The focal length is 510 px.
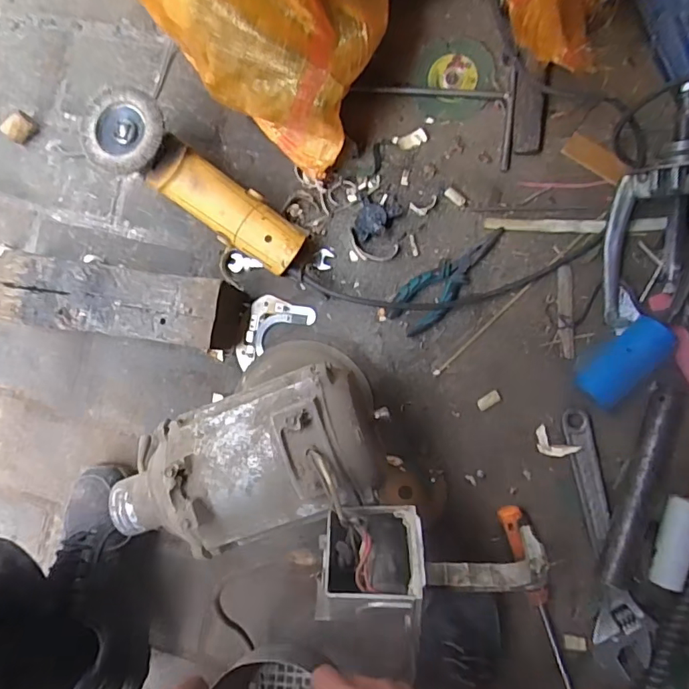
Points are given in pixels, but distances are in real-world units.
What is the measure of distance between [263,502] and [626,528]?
0.39m

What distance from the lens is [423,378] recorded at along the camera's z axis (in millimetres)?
611

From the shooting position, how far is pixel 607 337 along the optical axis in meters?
0.58

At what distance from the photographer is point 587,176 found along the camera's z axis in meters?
0.60

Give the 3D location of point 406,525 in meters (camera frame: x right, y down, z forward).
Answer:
(0.054, 0.159, 0.446)

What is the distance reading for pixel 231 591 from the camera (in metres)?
0.64

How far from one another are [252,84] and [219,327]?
0.27 metres

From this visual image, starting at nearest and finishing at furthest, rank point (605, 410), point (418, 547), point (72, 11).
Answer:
point (418, 547), point (605, 410), point (72, 11)

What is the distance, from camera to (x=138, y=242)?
0.68m

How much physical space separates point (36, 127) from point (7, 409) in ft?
1.28

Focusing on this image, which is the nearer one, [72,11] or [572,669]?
[572,669]

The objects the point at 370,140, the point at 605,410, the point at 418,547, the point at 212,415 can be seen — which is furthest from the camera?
the point at 370,140

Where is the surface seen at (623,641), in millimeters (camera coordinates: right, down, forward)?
(304, 325, 553)

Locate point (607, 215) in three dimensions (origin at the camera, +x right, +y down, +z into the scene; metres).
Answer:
(0.301, -0.148, 0.580)

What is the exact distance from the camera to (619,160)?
0.59m

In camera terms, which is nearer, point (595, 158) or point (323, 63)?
point (323, 63)

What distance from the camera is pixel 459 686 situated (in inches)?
19.98

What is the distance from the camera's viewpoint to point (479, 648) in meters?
0.53

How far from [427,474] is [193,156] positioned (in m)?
0.47

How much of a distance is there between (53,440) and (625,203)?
2.517 feet

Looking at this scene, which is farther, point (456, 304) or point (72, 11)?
point (72, 11)

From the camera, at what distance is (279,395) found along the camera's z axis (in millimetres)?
466

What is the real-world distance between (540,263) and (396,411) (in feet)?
0.80
